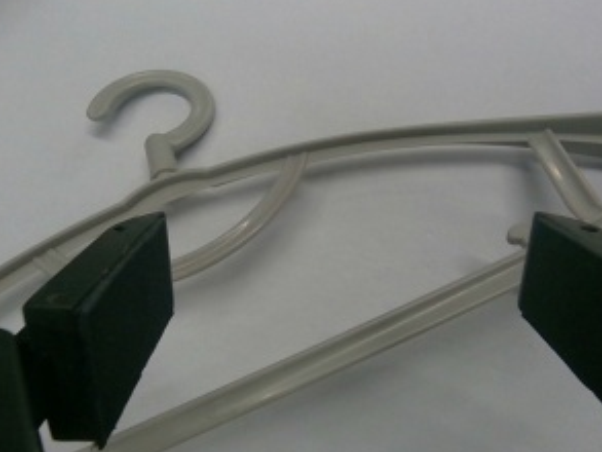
Tell me how far into the scene the spot at pixel (x=62, y=105) sits, measured from the camera. Use centimetres.
Answer: Roughly 25.2 cm.
The spot at pixel (x=183, y=352) or the spot at pixel (x=436, y=1): which one is nearer the camera?
Answer: The spot at pixel (x=183, y=352).
Determine whether the spot at pixel (x=566, y=165) or the spot at pixel (x=516, y=413) is closer to the camera.
Answer: The spot at pixel (x=516, y=413).
Tell me the distance between the camera and the spot at pixel (x=185, y=27). Use centimetres.
Answer: Roughly 27.1 cm.
What's the straight distance from the spot at pixel (x=185, y=27) over to the spot at pixel (x=62, y=105), in centimetres?
Answer: Roughly 8.6 cm.
depth of the spot at pixel (x=317, y=413)
Use centimetres.
Answer: Roughly 16.0 cm.
